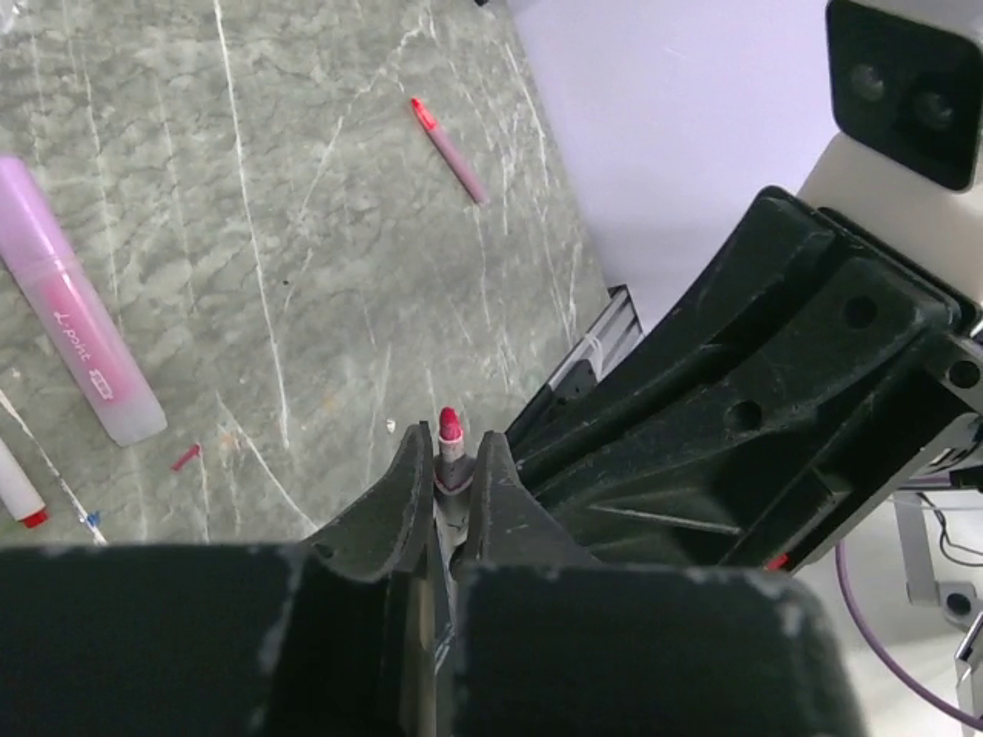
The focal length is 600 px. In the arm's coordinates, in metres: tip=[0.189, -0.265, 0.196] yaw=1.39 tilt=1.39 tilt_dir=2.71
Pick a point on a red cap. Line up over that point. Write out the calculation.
Red cap: pixel (39, 518)
Spot straight below the gripper: (116, 505)
Gap right in the image ≈ -0.027 m
Gap up in the image ≈ -0.010 m
Image right, in the arm's axes = (cos(yaw), sin(yaw)) = (cos(1.39), sin(1.39)) = (0.180, 0.984)
Image up, in the arm's axes = (-sin(yaw), cos(yaw)) = (-0.984, 0.180)
Move = gap right · image right + gap up · image up = -0.027 · (0.180, 0.984) + (-0.010) · (-0.984, 0.180) = (0.005, -0.028) m
Goal = tip + move = (0.189, -0.265) + (0.005, -0.028) = (0.194, -0.293) m
Length of the move = √(0.005² + (-0.028)²) = 0.028 m
Lined up before the move (within 0.02 m)? 0.028 ≥ 0.02, so no
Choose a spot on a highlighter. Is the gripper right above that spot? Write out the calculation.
Highlighter: pixel (36, 252)
Spot straight below the gripper: (116, 505)
Gap right in the image ≈ -0.058 m
Gap up in the image ≈ 0.084 m
Image right, in the arm's axes = (cos(yaw), sin(yaw)) = (cos(1.39), sin(1.39)) = (0.180, 0.984)
Image up, in the arm's axes = (-sin(yaw), cos(yaw)) = (-0.984, 0.180)
Move = gap right · image right + gap up · image up = -0.058 · (0.180, 0.984) + 0.084 · (-0.984, 0.180) = (-0.093, -0.042) m
Goal = tip + move = (0.189, -0.265) + (-0.093, -0.042) = (0.096, -0.307) m
Length of the move = √((-0.093)² + (-0.042)²) = 0.102 m
Lined up (within 0.02 m)? 0.102 ≥ 0.02, so no
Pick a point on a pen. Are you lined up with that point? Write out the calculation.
Pen: pixel (463, 169)
Spot straight below the gripper: (116, 505)
Gap right in the image ≈ 0.200 m
Gap up in the image ≈ 0.307 m
Image right, in the arm's axes = (cos(yaw), sin(yaw)) = (cos(1.39), sin(1.39)) = (0.180, 0.984)
Image up, in the arm's axes = (-sin(yaw), cos(yaw)) = (-0.984, 0.180)
Move = gap right · image right + gap up · image up = 0.200 · (0.180, 0.984) + 0.307 · (-0.984, 0.180) = (-0.266, 0.252) m
Goal = tip + move = (0.189, -0.265) + (-0.266, 0.252) = (-0.077, -0.013) m
Length of the move = √((-0.266)² + 0.252²) = 0.366 m
Lined up (within 0.02 m)? 0.366 ≥ 0.02, so no
